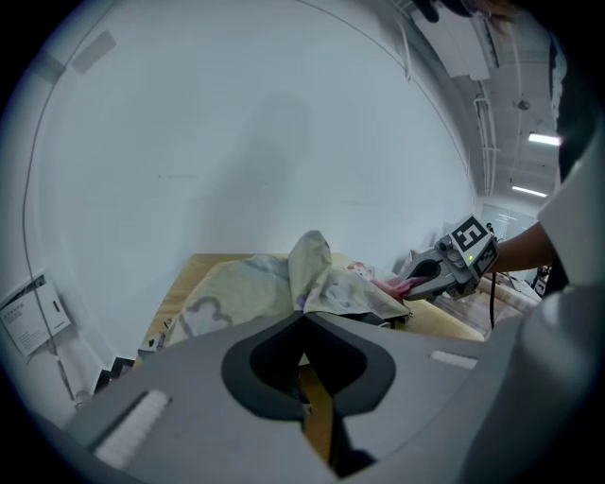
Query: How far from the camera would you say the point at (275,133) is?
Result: Around 41.1 centimeters
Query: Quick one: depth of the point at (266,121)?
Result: Around 38.6 centimeters
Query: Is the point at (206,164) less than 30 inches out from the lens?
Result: Yep
